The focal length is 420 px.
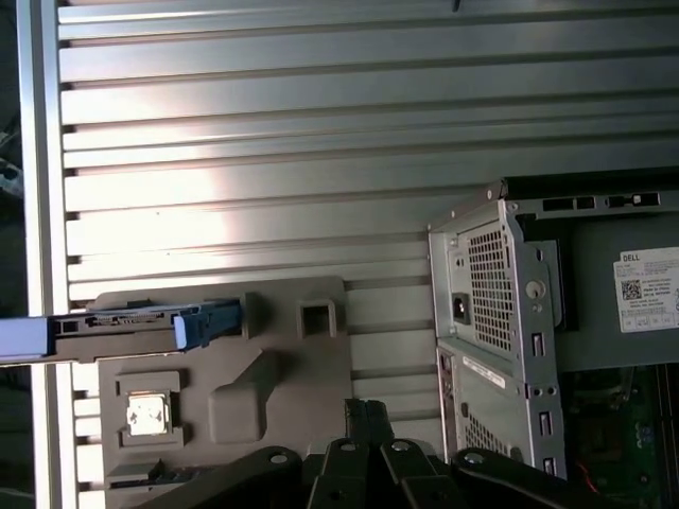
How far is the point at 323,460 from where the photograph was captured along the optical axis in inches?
4.35

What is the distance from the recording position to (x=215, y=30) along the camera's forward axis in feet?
1.26

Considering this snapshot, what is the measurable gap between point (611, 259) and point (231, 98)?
1.074 feet

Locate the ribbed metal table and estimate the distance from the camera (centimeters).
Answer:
[266,159], 38.0 centimeters

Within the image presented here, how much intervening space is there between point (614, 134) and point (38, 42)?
0.54m

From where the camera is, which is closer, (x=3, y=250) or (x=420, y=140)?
(x=420, y=140)

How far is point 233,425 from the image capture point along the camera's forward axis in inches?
8.87

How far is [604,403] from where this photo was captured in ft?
1.16

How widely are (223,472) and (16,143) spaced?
1.48 meters

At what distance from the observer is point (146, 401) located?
34.8 cm

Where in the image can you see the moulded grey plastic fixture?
[266, 393]

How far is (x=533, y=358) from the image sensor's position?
0.20 metres

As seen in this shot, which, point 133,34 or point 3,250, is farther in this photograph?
point 3,250

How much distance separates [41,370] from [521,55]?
52.2 centimetres

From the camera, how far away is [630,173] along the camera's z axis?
21.2cm

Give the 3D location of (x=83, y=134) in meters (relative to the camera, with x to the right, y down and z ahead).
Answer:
(-0.234, -0.115, 0.379)

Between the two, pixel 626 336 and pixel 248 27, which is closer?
pixel 626 336

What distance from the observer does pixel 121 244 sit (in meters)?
0.38

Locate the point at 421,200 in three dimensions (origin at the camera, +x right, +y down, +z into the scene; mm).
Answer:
(75, -54, 381)
